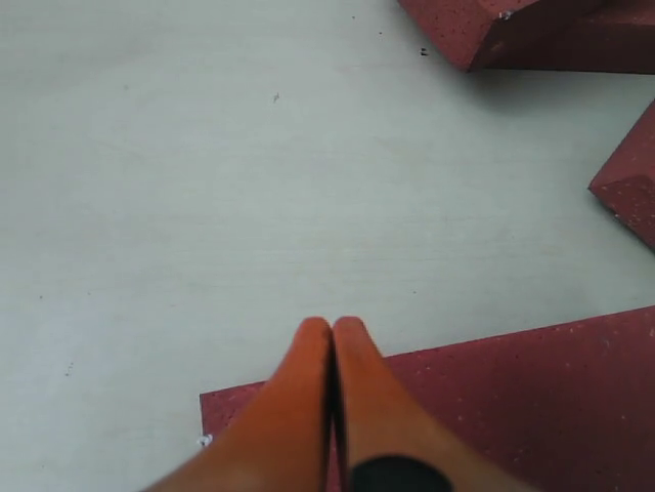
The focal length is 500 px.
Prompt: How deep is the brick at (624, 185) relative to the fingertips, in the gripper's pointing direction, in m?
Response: 0.191 m.

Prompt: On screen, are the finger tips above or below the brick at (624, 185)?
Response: Below.

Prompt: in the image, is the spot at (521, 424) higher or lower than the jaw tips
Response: Lower.

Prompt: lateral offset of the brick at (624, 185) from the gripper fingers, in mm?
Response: Right by 177 mm.

